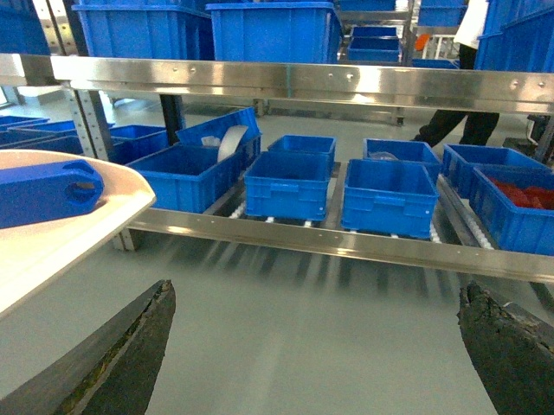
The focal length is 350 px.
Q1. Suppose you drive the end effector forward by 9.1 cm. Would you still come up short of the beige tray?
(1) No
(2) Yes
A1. (2) Yes

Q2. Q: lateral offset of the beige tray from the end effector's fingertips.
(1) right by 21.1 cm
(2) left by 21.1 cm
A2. (2) left by 21.1 cm

